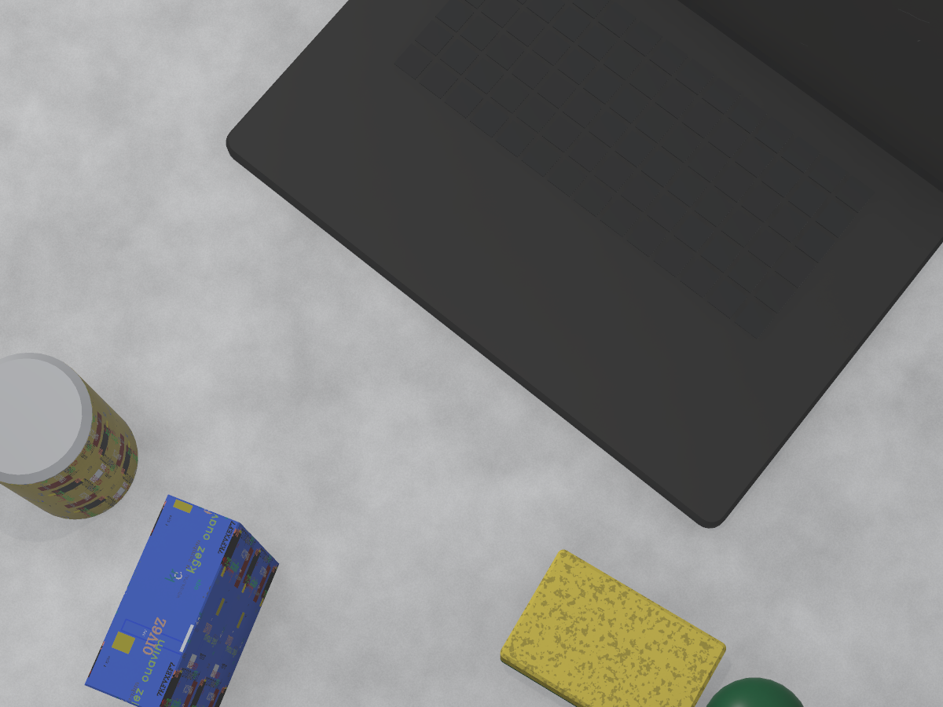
which farther the laptop at [630, 199] vs the box at [185, 611] - the laptop
lens-to-sponge at [608, 642] distance - 897 mm
depth to the can at [61, 439] - 839 mm
